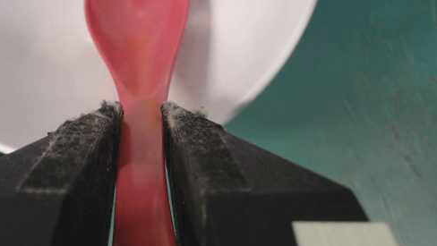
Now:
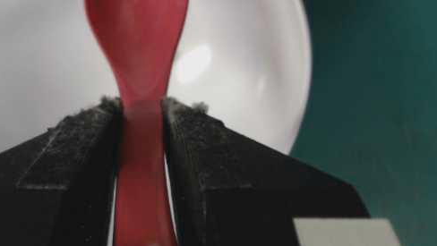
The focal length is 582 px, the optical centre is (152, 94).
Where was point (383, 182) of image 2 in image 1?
[412, 46]
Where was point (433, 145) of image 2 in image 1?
out of view
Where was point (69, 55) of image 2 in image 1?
out of view
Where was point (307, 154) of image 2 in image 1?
[324, 13]
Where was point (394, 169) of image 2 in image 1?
[426, 32]
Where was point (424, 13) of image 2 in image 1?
out of view
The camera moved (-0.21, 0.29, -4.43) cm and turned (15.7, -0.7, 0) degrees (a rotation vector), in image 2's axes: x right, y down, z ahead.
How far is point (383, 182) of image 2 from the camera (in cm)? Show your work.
In image 1: (412, 46)
Lens distortion: small
Without the rotation = (412, 46) rotated by (-15.7, 0.7, 0) degrees = (425, 207)
Disparity in x = 425 - 383 = 42 px
Pixels from centre = 425 - 152 = 273 px
Depth = (focal length * move right - pixels from centre * move ahead) / disparity = (582 * (-0.21) - 273 * (-4.43)) / 42 = (-122.22 - (-1209.39)) / 42 = 1087.17 / 42 = 25.9 cm
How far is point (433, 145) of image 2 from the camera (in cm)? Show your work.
In image 1: out of view, so can't triangulate
Depth ≈ 26.4 cm
